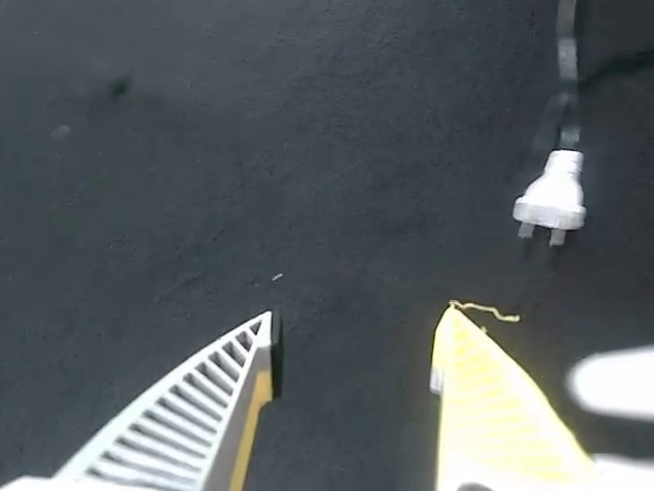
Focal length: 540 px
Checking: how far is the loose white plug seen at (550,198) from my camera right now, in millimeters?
236 mm, roughly.
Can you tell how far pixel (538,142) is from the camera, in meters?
I'd say 0.260 m.
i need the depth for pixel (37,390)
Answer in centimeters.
Around 24.9 cm.
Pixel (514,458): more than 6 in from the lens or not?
Nope.
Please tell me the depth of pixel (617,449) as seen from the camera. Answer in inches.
8.0 in from the camera.
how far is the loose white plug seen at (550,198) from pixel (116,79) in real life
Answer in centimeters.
About 25.8 cm apart.
